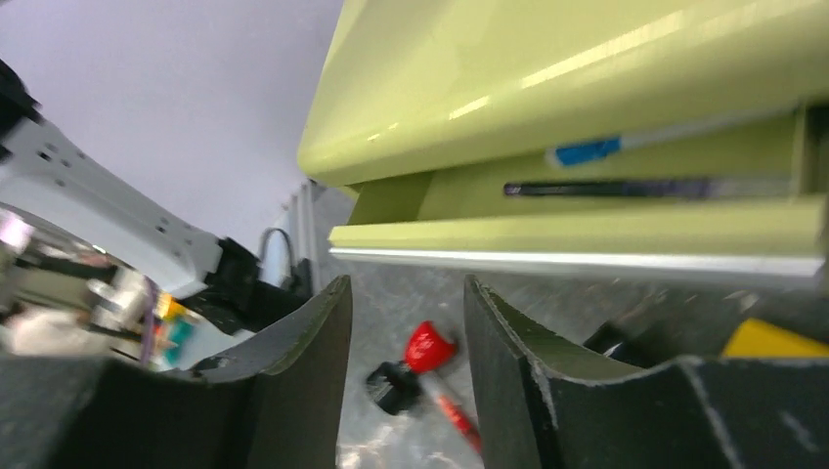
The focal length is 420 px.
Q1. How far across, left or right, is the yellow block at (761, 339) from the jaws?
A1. Roughly 6.6 in to the right for the yellow block at (761, 339).

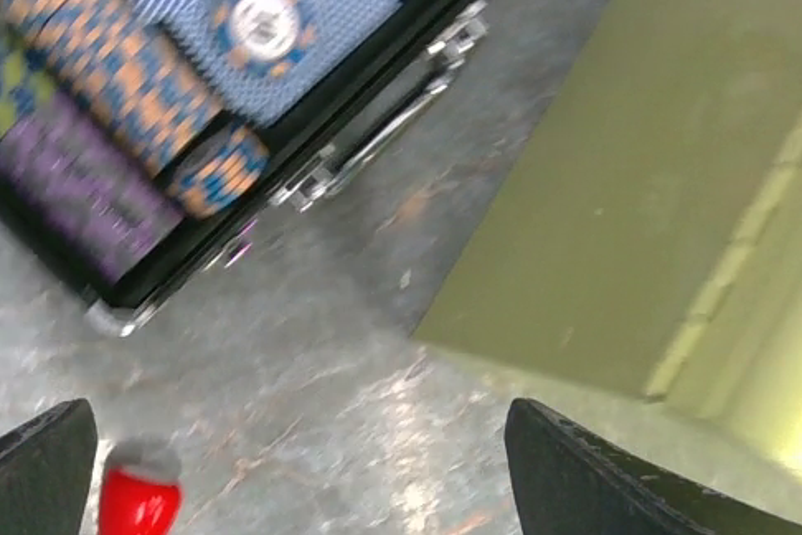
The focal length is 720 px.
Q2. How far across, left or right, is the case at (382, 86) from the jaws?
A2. Roughly 1.4 in to the right for the case at (382, 86).

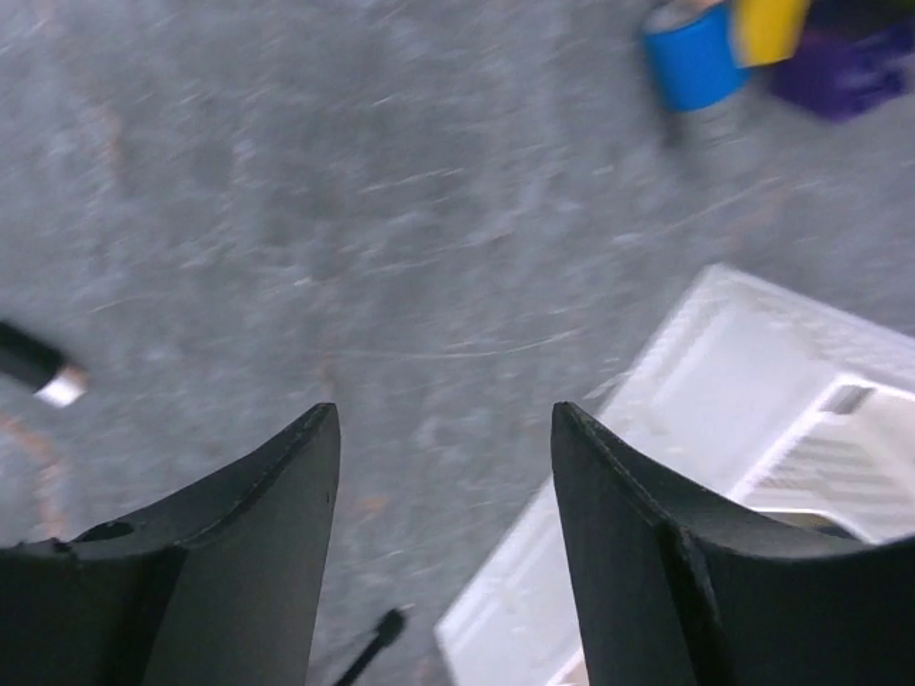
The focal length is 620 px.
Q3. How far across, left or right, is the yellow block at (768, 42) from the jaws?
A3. Roughly 4.7 in to the right for the yellow block at (768, 42).

